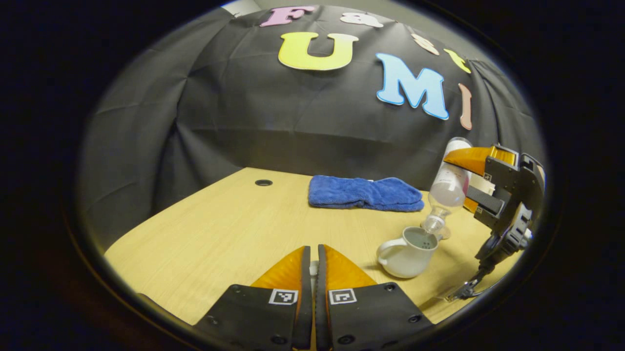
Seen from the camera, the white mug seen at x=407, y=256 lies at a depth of fifteen centimetres.
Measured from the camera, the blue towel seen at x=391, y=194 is forty-three centimetres away.
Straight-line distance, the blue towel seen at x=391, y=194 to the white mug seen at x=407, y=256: thirty-one centimetres.
